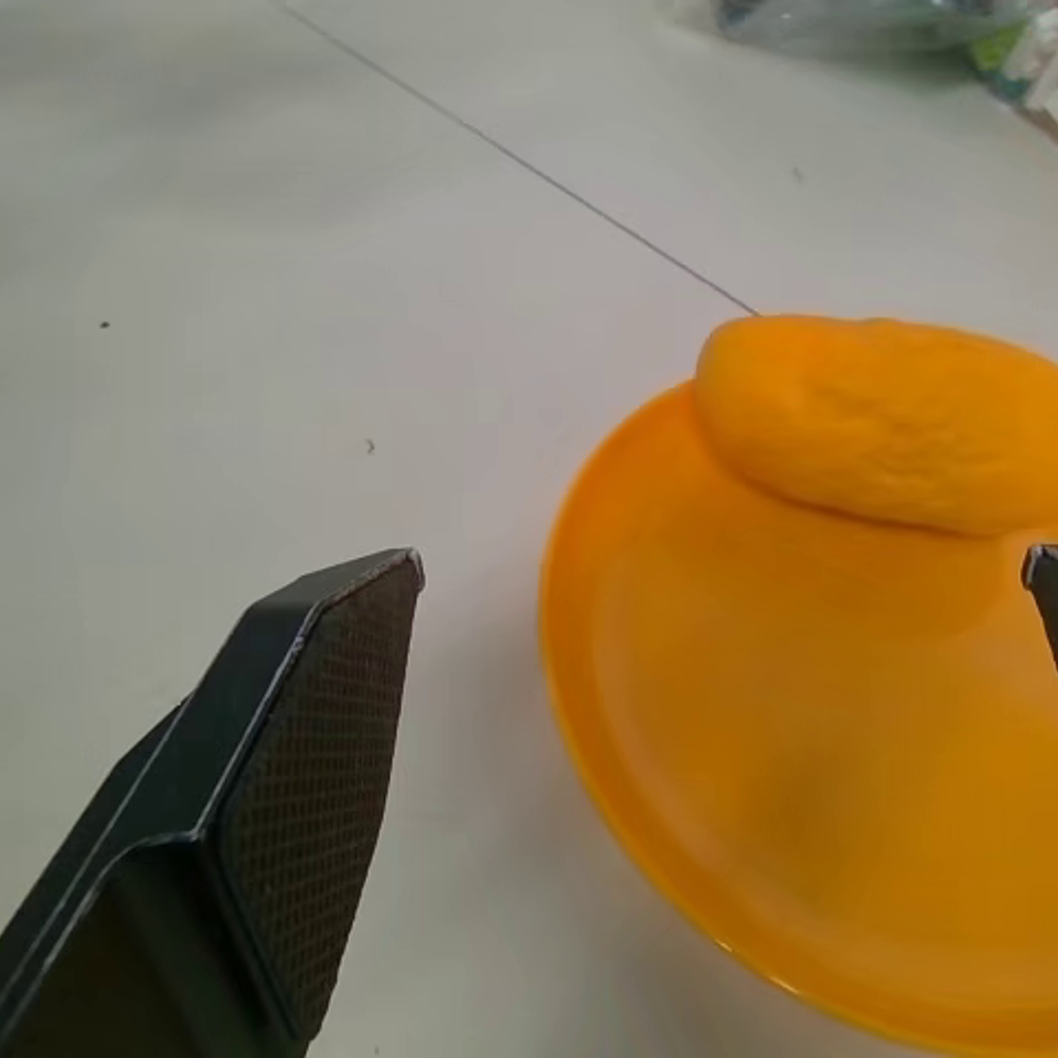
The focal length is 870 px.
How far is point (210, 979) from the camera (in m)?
0.061
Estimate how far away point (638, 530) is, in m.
0.250
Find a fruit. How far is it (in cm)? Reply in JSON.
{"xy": [902, 419], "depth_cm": 22.9}
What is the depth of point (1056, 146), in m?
0.458
